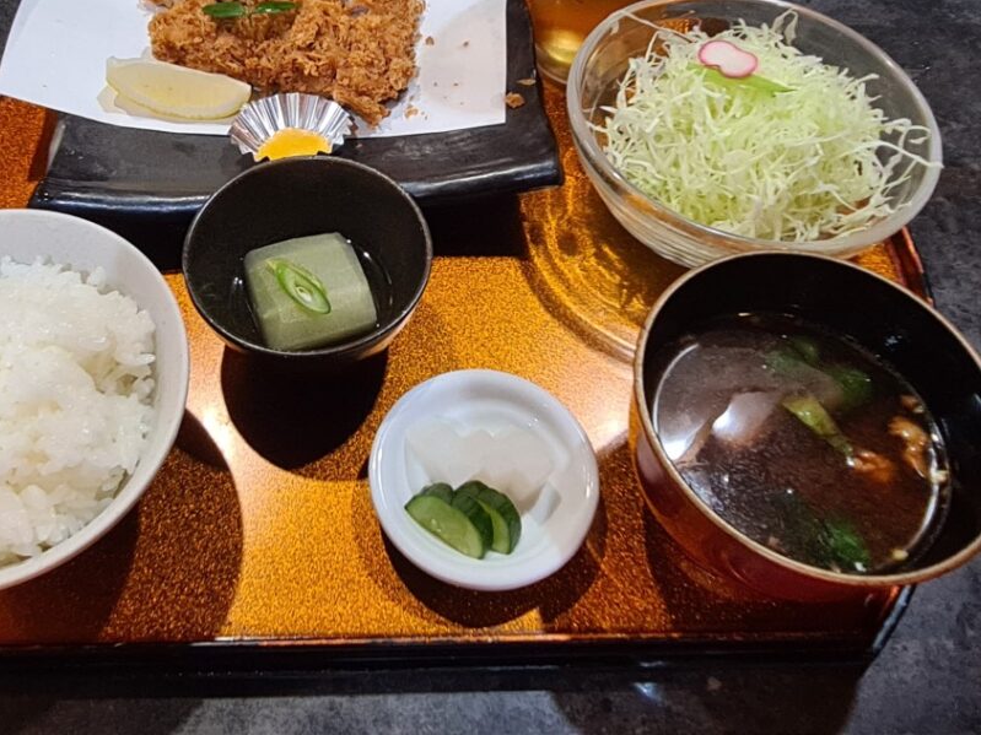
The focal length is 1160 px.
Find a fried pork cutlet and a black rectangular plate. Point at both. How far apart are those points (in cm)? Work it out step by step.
Fried pork cutlet: at (296, 42), depth ≈ 54.0 cm
Black rectangular plate: at (211, 162), depth ≈ 52.3 cm
Difference in the image plane ≈ 6.9 cm
Depth difference = 54.0 - 52.3 = 1.7 cm
Distance = √(difference in the image plane² + depth difference²) = √(6.9² + 1.7²) = 7.1 cm
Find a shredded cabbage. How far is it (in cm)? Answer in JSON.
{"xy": [759, 138], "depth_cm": 47.1}
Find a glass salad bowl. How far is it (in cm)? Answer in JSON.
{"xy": [705, 177], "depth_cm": 46.9}
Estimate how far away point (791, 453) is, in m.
0.38
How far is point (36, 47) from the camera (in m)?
0.55
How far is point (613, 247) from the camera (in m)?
0.49
